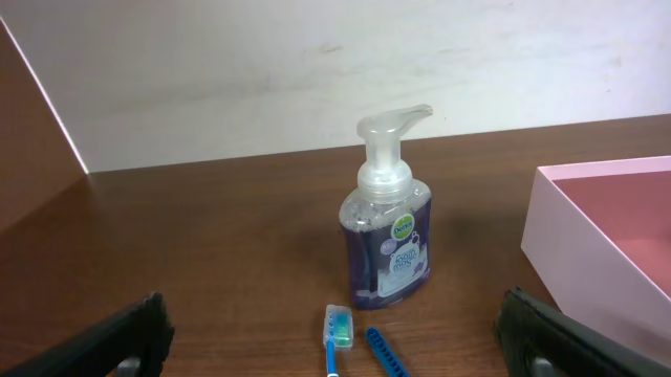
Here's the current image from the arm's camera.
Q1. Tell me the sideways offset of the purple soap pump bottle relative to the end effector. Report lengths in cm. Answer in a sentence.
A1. Lining my fingers up with the purple soap pump bottle takes a sideways move of 4 cm to the right.

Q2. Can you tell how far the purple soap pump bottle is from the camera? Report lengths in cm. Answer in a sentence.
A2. Seen from the camera, the purple soap pump bottle lies at a depth of 25 cm.

